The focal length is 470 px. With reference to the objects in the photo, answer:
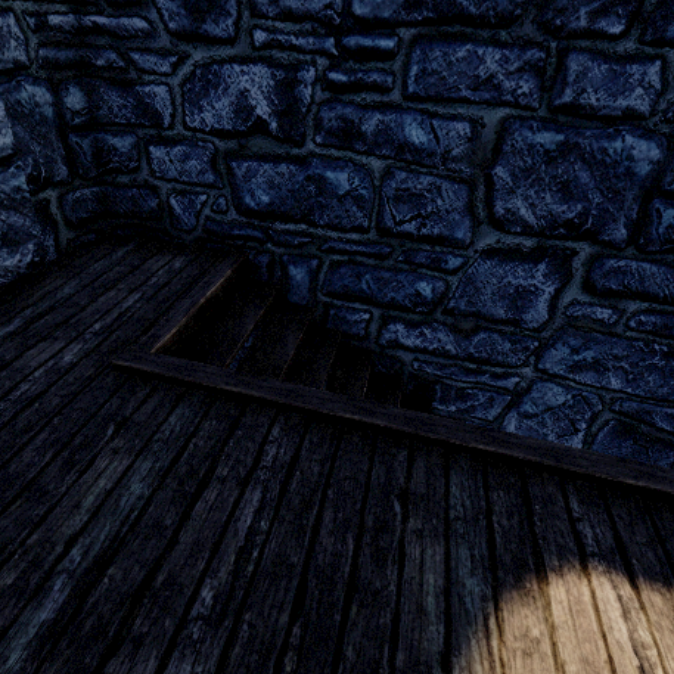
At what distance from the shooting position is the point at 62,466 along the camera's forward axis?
2.14 m

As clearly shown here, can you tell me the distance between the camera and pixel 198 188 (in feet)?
13.7

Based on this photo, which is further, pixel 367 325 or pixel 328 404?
pixel 367 325

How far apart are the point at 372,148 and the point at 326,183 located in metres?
0.46

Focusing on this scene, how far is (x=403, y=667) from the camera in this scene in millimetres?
1667

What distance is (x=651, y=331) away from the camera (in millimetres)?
4143

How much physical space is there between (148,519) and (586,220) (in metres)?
3.65

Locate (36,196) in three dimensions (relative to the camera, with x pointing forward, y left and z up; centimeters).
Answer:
(358, 244, 113)

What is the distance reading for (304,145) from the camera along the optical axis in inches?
151

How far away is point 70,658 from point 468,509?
1713 millimetres

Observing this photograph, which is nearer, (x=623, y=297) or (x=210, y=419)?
(x=210, y=419)

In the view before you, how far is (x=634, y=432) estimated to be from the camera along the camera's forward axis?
466cm

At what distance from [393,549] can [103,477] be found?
136cm

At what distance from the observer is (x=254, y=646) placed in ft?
5.37

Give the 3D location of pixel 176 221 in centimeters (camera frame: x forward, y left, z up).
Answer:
(439, 156, 111)

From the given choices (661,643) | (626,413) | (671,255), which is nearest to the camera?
(661,643)

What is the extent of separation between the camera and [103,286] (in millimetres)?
3614

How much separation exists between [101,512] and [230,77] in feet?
10.8

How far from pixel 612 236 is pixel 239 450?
3235 mm

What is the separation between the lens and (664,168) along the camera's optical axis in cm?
353

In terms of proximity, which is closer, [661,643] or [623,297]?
[661,643]

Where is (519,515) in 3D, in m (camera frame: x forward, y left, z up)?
(2.30, -0.83, -0.83)

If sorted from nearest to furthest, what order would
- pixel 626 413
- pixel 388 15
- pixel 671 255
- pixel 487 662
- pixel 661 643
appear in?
1. pixel 487 662
2. pixel 661 643
3. pixel 388 15
4. pixel 671 255
5. pixel 626 413
